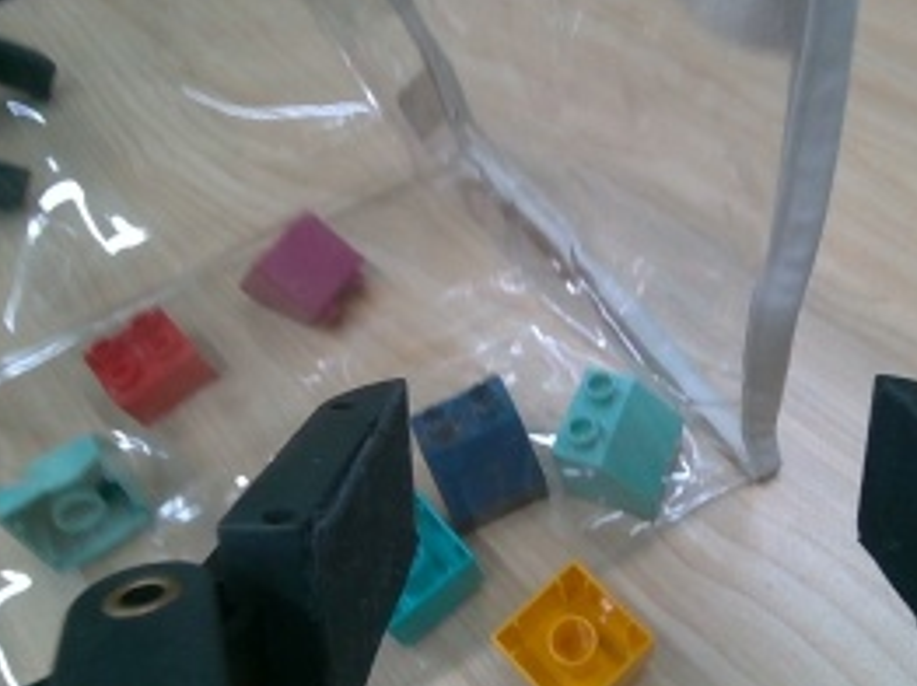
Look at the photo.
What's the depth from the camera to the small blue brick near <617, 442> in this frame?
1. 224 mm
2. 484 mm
1
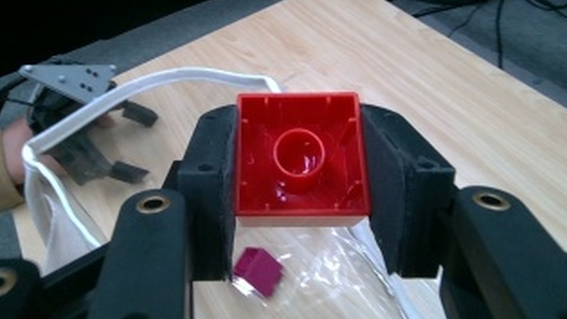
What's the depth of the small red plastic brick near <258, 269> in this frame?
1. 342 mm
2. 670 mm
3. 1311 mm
1
